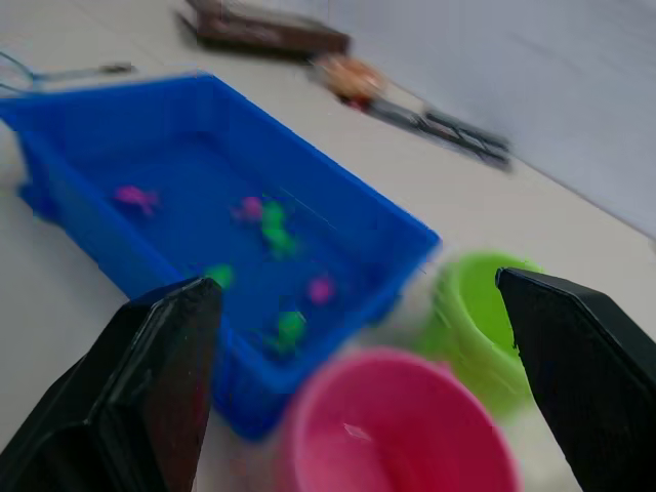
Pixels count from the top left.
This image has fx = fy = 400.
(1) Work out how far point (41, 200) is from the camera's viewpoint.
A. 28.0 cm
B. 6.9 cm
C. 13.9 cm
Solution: A. 28.0 cm
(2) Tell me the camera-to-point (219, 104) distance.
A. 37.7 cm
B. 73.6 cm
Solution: A. 37.7 cm
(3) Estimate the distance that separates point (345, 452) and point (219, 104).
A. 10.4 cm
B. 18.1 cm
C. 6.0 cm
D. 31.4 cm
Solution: D. 31.4 cm
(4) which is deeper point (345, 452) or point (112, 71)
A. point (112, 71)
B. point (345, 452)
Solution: A. point (112, 71)
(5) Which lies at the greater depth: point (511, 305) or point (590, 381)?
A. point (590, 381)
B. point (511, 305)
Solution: B. point (511, 305)
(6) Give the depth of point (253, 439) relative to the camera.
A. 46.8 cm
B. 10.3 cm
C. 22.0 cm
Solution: C. 22.0 cm
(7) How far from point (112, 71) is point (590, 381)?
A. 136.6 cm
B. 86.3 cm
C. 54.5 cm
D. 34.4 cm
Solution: C. 54.5 cm
